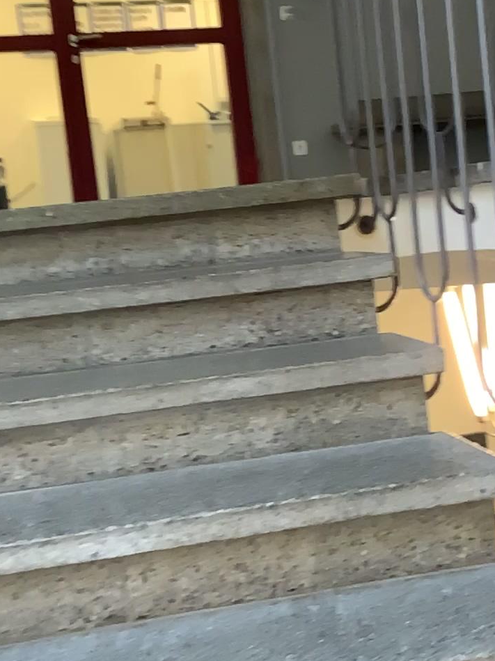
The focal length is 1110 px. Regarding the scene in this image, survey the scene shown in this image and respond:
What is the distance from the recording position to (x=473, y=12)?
221cm

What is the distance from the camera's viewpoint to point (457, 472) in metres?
1.82

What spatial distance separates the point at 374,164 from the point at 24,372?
95cm

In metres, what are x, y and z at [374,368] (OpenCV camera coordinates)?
(0.23, 0.07, 2.05)

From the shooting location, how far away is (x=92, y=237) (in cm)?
254

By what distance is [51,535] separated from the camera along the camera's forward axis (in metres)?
1.71

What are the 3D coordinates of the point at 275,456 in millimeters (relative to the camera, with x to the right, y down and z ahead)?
(50, 225, 1982)

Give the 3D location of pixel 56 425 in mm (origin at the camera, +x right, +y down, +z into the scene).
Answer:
(-339, 168, 1980)

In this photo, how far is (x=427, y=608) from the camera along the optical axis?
165 cm

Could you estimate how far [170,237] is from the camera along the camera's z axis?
101 inches

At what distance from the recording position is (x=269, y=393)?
6.63 feet

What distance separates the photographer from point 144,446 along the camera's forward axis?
2008 mm

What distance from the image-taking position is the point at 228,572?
1747mm
